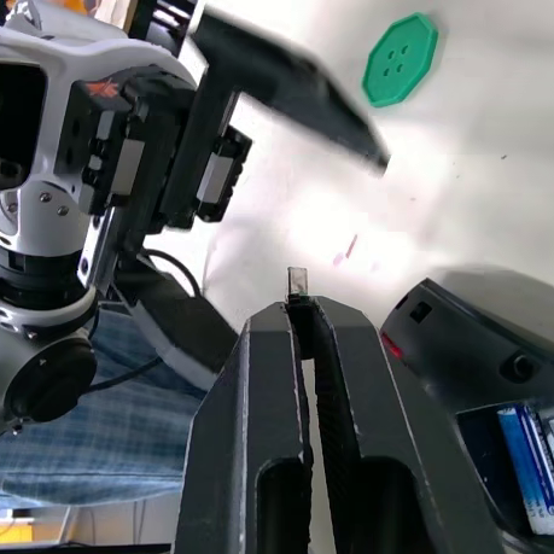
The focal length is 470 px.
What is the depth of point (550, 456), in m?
0.130
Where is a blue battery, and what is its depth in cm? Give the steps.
Position in the image: (548, 513)
Opposite edges: (516, 477), (553, 464)
Apparent size = √((553 − 516)² + (477 − 464)²) = 39 px
Real size ≈ 1.1 cm
Depth = focal length × real size / apparent size = 470 × 1.1 / 39 = 13.3 cm
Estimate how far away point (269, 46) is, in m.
0.126
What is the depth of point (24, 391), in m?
0.302
